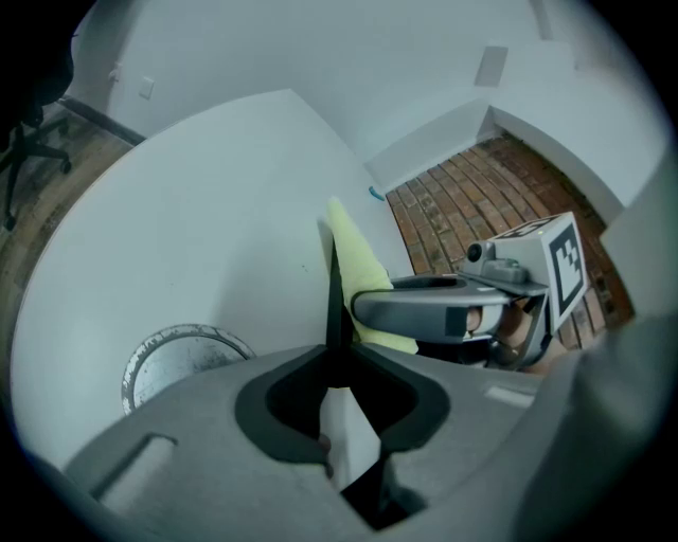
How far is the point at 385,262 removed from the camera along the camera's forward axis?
0.296 metres

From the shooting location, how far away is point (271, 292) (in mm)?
93

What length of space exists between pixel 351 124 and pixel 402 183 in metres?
0.364

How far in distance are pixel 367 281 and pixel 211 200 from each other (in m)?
0.117

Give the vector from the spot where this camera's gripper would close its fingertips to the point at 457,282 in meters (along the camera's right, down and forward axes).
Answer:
(0.093, -0.042, 0.007)

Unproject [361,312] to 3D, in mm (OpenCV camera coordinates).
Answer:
(17, 31, 108)

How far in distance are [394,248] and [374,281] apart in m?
0.327

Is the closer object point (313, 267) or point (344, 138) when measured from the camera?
point (313, 267)

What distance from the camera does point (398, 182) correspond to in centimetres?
70.5

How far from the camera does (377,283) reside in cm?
11.4

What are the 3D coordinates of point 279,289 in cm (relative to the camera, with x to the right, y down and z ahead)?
(-3.7, 1.3, 9.7)

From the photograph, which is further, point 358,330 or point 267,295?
point 358,330

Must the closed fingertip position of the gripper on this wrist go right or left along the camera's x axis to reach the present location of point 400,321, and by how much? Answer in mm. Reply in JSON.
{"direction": "right", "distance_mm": 31}

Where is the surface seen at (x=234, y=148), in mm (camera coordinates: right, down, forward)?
(-89, -104, 105)

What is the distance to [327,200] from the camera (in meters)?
0.201

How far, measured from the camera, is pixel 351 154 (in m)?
0.521

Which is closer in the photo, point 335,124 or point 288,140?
point 288,140

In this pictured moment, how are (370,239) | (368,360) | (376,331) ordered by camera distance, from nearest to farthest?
(368,360) < (376,331) < (370,239)

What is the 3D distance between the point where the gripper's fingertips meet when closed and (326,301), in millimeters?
37

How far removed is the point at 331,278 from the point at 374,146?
70.1 cm

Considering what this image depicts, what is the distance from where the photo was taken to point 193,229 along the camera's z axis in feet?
0.218

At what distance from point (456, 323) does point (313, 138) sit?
373 mm

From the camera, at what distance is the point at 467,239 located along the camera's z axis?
435mm

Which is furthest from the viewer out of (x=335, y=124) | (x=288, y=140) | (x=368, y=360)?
(x=335, y=124)

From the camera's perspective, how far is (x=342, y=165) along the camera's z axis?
1.130 feet

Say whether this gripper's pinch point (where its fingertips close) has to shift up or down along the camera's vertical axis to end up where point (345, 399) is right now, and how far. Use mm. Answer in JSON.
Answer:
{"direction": "down", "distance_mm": 48}

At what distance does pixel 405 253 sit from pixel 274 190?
0.480 m
